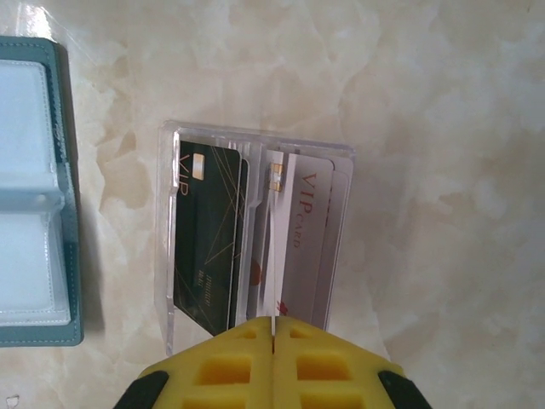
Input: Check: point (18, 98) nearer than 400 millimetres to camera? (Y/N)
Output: Y
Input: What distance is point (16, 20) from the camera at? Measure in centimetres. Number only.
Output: 15.6
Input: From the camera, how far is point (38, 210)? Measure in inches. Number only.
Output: 6.4
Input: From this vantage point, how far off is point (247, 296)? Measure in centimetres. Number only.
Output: 13.9
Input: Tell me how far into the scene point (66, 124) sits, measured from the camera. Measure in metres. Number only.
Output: 0.168
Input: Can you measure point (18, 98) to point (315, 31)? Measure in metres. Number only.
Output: 0.146
